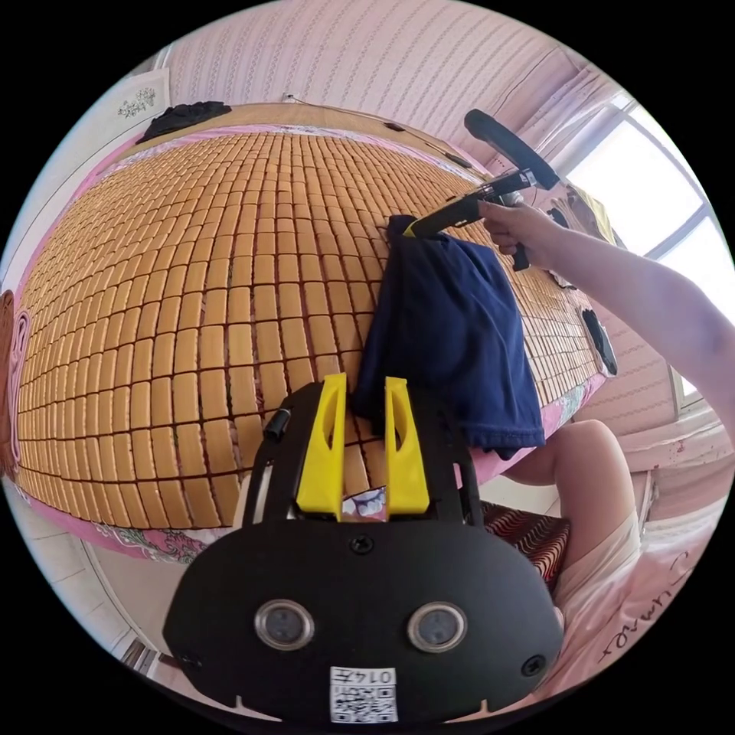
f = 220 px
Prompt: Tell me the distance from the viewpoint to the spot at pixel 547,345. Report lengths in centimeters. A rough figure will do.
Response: around 41 centimeters

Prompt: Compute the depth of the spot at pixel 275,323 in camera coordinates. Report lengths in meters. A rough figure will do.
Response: around 0.21 meters

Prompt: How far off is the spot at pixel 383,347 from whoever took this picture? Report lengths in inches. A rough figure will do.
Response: around 9 inches

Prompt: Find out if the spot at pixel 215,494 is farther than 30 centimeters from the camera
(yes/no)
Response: no

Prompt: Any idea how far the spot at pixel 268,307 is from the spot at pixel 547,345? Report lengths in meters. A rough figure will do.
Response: around 0.56 meters

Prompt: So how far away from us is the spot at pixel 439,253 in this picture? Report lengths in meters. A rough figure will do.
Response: around 0.28 meters

